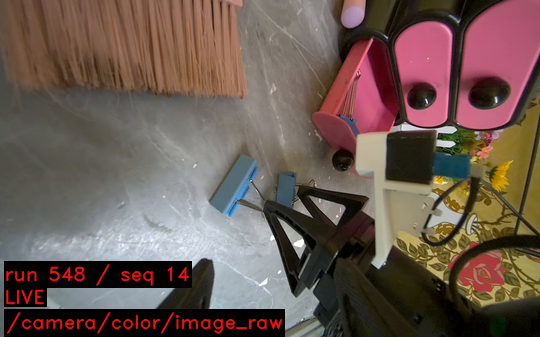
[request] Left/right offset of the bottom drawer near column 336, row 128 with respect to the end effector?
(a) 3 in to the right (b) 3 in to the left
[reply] a
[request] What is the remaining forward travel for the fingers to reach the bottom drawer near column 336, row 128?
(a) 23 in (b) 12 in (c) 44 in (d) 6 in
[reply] d
